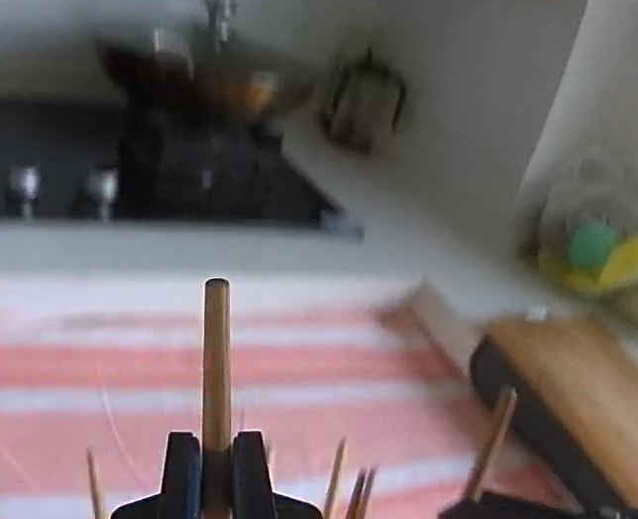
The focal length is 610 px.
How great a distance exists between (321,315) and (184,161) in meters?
0.266

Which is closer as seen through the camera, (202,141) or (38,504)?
(38,504)

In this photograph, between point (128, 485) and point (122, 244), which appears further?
point (122, 244)

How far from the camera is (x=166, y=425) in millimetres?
463

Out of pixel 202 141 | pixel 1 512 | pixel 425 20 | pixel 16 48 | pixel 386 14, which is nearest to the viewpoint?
pixel 1 512

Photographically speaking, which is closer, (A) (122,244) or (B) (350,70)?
(A) (122,244)

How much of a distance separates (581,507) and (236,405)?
34.5 centimetres

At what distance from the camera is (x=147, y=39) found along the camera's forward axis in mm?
679

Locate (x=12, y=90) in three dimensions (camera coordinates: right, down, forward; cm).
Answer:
(-49.4, -28.7, 89.2)

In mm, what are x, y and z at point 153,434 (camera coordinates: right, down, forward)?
(-127, 136, 449)

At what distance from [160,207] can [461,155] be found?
52.4 cm

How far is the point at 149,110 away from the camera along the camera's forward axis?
0.779m

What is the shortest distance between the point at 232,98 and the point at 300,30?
1.567 ft

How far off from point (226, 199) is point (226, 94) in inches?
5.20

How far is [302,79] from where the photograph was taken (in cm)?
76.4

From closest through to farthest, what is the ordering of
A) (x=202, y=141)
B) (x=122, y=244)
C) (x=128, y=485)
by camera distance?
(x=128, y=485) → (x=122, y=244) → (x=202, y=141)

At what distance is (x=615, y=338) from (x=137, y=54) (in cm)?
68.9

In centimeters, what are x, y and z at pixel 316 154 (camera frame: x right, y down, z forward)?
(-0.2, -17.9, 103.9)

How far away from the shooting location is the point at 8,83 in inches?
34.95

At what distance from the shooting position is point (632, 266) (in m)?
0.763

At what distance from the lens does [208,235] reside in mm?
650

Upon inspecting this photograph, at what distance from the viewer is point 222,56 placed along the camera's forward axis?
70.1 centimetres

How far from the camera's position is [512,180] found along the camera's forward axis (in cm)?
88.7
